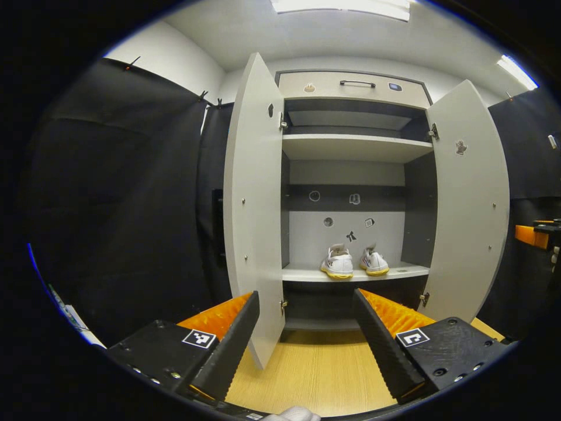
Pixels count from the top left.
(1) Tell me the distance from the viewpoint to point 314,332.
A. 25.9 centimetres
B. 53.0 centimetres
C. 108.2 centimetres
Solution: B
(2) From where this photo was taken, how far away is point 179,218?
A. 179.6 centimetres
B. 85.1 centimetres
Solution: B
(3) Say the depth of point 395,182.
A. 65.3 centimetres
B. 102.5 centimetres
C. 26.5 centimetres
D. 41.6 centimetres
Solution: A
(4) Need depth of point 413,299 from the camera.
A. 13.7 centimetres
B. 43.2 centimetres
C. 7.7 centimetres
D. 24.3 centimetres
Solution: B
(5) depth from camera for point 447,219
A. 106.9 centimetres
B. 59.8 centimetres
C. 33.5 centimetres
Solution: C
